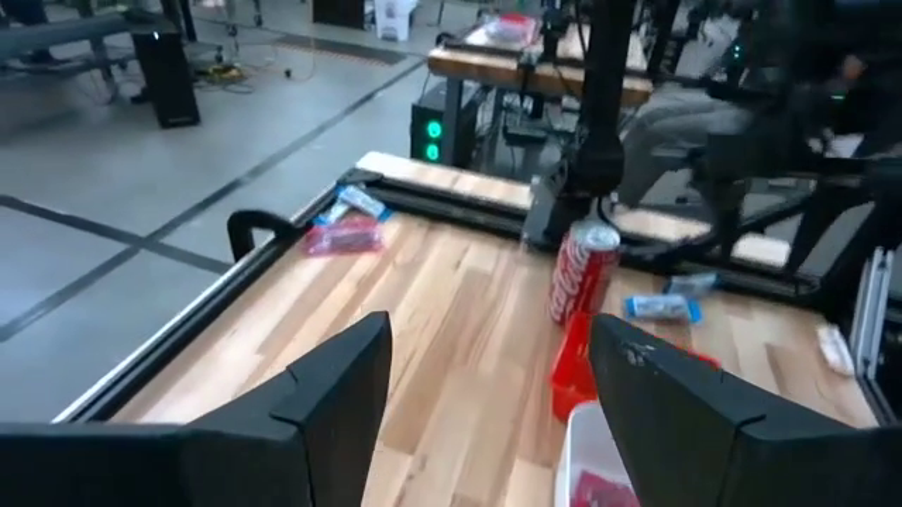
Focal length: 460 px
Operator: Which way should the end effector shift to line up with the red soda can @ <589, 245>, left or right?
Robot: right
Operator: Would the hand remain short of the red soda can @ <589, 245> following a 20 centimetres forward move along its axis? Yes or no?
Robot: yes
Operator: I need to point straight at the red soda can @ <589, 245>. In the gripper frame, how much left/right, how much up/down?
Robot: 13.4 centimetres right / 9.9 centimetres down
